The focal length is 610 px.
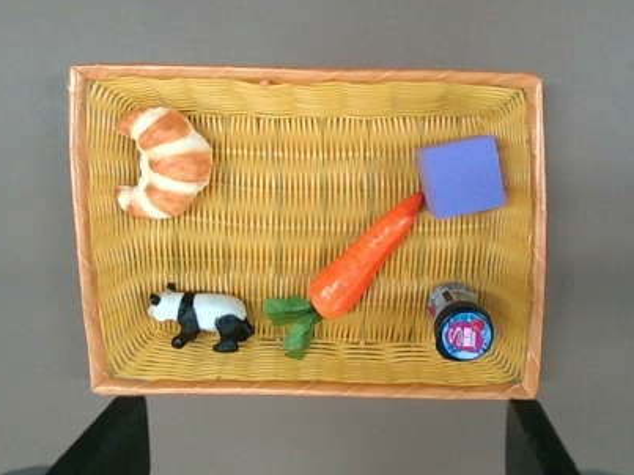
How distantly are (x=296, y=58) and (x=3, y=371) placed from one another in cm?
41.9

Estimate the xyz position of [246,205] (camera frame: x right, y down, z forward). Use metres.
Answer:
(-0.066, -0.031, 0.582)

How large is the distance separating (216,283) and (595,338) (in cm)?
37.5

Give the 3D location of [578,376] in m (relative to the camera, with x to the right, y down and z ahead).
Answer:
(0.260, 0.139, 0.594)

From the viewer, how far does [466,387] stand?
0.538 metres

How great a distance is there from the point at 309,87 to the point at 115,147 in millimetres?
185

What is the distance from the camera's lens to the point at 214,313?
57.0 centimetres

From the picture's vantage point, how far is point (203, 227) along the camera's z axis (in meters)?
0.587

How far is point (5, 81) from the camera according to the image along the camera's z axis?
581mm

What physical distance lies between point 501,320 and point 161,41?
40.7cm

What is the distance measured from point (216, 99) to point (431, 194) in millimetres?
208

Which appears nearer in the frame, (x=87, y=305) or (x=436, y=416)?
(x=87, y=305)

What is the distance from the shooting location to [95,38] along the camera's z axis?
22.44 inches

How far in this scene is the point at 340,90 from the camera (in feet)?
1.693

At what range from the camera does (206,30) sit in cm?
56.2

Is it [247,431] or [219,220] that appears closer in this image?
[219,220]

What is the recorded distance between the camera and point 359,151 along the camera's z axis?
0.567 metres

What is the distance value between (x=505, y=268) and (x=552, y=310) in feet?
0.261

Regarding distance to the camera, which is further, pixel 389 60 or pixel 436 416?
pixel 436 416

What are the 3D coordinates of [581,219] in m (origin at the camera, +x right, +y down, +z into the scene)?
(0.255, -0.017, 0.568)

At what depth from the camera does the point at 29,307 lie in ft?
2.021
